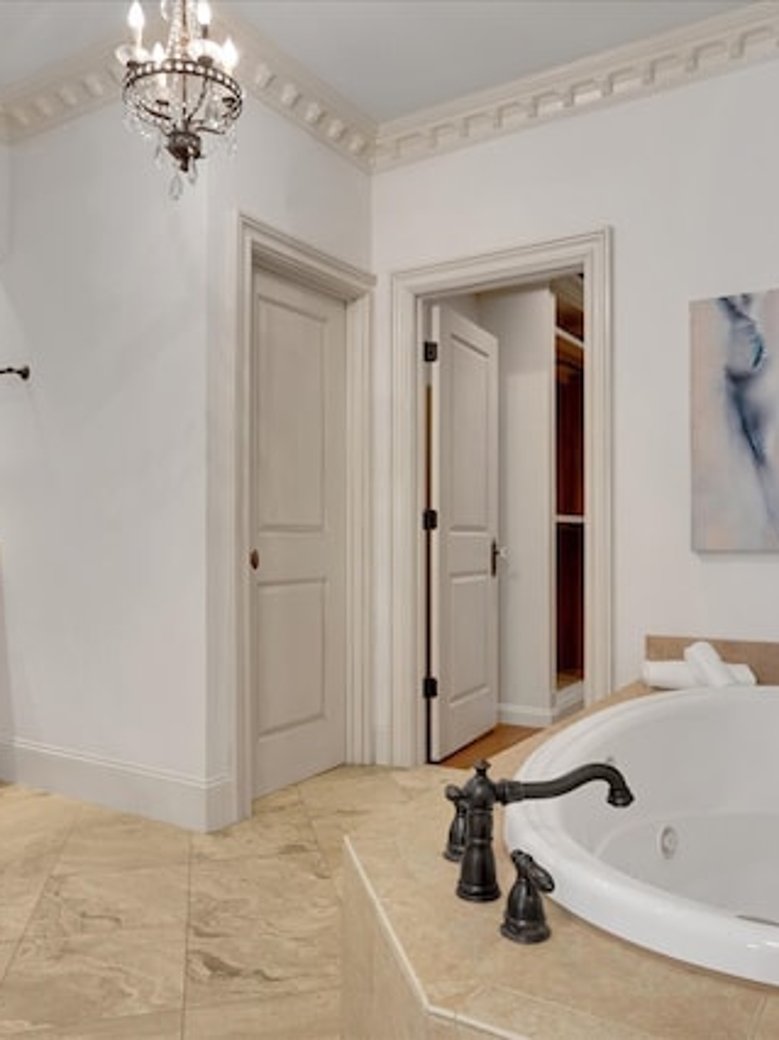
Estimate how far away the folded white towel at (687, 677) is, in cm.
248.2
